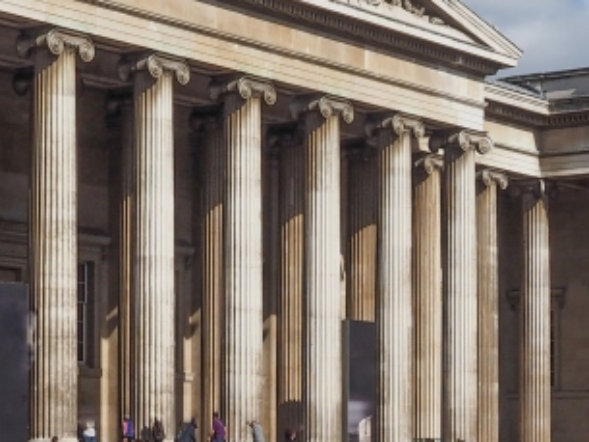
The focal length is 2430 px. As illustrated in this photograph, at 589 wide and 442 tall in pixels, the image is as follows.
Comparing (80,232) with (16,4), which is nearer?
(16,4)

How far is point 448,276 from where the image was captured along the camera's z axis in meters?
61.0

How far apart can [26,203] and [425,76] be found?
34.9 feet

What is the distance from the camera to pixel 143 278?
50.6m

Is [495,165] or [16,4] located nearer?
[16,4]

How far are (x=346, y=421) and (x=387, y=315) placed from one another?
341 centimetres

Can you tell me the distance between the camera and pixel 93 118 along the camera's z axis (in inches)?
2256

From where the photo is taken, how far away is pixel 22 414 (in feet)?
137

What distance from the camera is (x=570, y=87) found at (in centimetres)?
7004

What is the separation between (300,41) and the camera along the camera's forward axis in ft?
182

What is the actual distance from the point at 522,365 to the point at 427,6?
12452 millimetres

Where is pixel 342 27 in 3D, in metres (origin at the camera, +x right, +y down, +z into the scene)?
(1.13, -4.50, 56.51)

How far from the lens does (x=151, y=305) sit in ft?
166

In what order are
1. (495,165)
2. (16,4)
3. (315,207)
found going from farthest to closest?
(495,165)
(315,207)
(16,4)

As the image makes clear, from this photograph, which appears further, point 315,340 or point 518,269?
point 518,269

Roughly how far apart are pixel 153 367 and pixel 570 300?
25436mm

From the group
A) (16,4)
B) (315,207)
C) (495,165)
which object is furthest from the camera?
(495,165)

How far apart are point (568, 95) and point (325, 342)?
16.9m

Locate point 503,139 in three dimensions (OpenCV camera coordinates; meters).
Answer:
(5.84, -2.27, 67.80)

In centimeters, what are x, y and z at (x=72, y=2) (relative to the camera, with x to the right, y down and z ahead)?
(-446, -438, 4876)

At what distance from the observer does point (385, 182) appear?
58.4 metres

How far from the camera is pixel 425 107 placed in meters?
59.6

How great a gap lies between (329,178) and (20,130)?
23.5 ft
